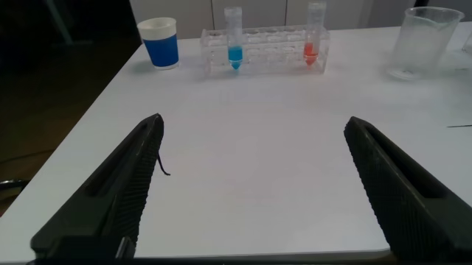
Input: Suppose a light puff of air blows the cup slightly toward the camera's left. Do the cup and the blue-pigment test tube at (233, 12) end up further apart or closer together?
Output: Further apart
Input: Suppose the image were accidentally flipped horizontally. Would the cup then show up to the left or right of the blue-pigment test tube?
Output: Right
